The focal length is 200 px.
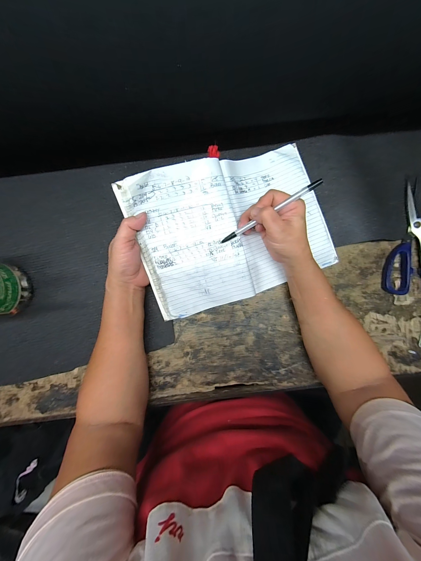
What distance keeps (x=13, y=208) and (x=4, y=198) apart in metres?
0.020

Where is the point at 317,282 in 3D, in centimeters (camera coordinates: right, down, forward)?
(14.2, 0.3, 26.7)

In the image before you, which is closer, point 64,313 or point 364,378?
point 364,378

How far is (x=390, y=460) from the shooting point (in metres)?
0.182

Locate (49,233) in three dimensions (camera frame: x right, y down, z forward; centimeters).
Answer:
(-26.2, -7.7, 32.8)

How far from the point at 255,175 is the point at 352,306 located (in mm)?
257

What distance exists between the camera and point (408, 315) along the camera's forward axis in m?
0.319

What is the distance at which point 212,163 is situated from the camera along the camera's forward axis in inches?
10.34

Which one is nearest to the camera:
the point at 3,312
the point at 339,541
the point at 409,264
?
the point at 339,541

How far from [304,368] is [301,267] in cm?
16.7

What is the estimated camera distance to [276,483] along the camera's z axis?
0.177m

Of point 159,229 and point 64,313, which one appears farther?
point 64,313

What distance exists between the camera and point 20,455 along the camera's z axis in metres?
0.513

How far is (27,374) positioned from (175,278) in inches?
11.17

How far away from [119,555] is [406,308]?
1.476ft

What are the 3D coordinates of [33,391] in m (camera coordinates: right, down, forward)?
(-0.278, 0.174, 0.316)

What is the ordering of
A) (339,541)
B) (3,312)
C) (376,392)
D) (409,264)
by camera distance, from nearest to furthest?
(339,541)
(376,392)
(3,312)
(409,264)

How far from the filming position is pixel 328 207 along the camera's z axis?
0.309 meters

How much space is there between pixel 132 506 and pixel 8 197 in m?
0.463

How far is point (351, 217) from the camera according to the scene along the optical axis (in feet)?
0.985

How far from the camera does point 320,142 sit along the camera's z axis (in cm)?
30.6

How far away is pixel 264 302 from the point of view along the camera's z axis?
0.322m

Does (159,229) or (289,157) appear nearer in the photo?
(159,229)
